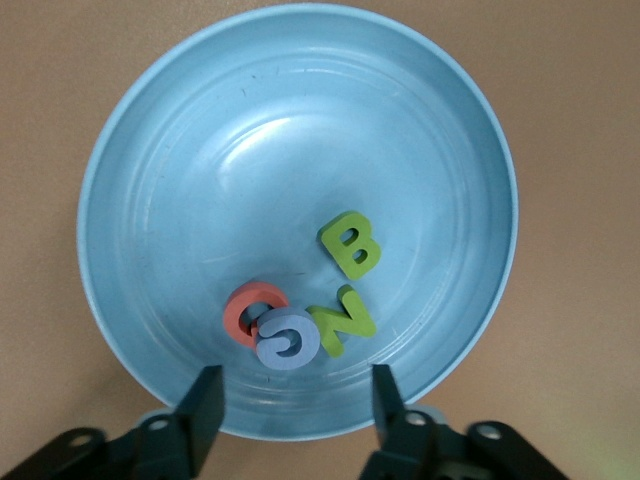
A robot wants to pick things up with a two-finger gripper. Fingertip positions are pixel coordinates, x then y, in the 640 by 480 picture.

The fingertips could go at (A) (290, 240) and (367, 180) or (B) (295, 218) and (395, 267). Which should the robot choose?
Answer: B

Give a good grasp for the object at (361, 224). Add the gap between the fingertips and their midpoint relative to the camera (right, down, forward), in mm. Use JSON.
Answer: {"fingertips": [[313, 270], [389, 214]], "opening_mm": 47, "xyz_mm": [15, 0, 194]}

